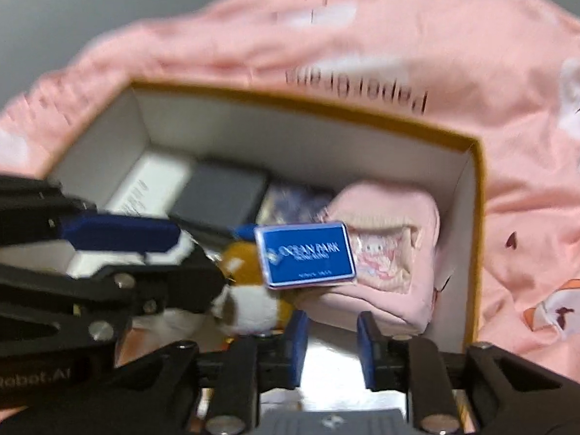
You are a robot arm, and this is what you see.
Please compute the straight-line distance between the soft pink pouch at (384, 255) and the glossy blue card at (308, 254). (Unit: cm) 5.5
teleop here, will the glossy blue card at (308, 254) fit between the pads at 2 cm open? Reply YES or NO. NO
Distance of the glossy blue card at (308, 254) from the lens (cm)? 22.5
